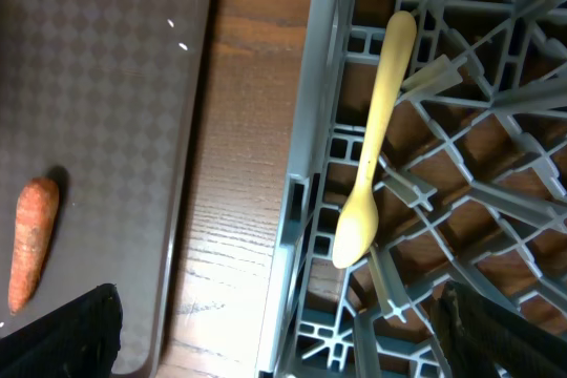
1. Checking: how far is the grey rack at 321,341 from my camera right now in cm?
24.6 cm
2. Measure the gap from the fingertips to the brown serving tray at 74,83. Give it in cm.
25.6 cm
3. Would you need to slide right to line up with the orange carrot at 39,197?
No
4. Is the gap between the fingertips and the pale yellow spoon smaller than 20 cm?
Yes
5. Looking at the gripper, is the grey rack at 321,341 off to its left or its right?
Right
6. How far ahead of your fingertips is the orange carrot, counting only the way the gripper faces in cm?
15.8 cm
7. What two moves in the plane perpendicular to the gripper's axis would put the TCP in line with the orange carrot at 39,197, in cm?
17.9 cm left / 4.3 cm down
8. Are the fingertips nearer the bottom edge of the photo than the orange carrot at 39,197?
Yes
